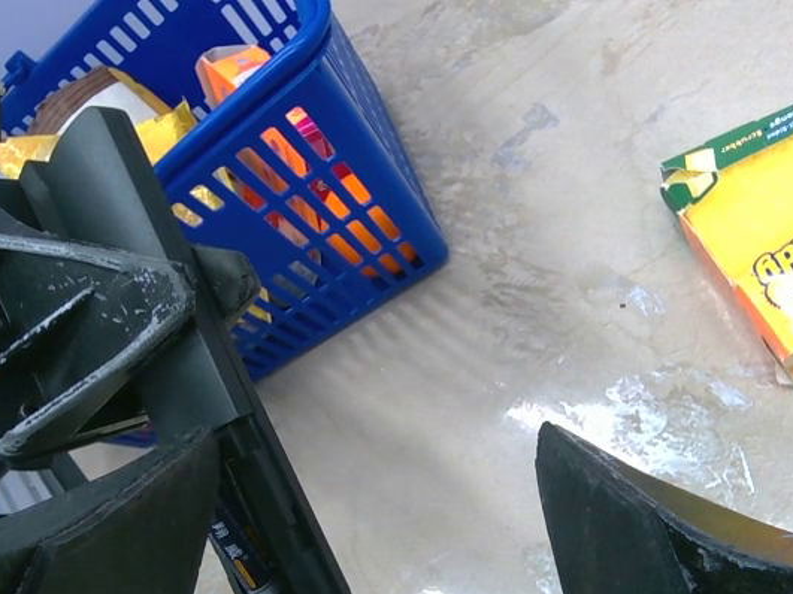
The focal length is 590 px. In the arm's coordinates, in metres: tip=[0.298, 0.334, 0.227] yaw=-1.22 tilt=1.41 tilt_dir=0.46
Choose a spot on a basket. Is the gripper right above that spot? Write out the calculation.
Basket: pixel (336, 230)
Spot straight below the gripper: (593, 563)
Offset right in the image ~ -0.093 m
Offset up in the image ~ 0.186 m
Image right, in the arm's axes = (cos(yaw), sin(yaw)) = (cos(-1.22), sin(-1.22)) = (0.344, -0.939)
Image up, in the arm's axes = (-sin(yaw), cos(yaw)) = (0.939, 0.344)
Move = offset right * image right + offset up * image up = -0.093 * (0.344, -0.939) + 0.186 * (0.939, 0.344) = (0.143, 0.151) m
Target = tip + move = (0.298, 0.334) + (0.143, 0.151) = (0.441, 0.485) m
Distance to move = sqrt(0.143**2 + 0.151**2) = 0.208 m
Lined up (within 0.02 m)? 0.208 >= 0.02, so no
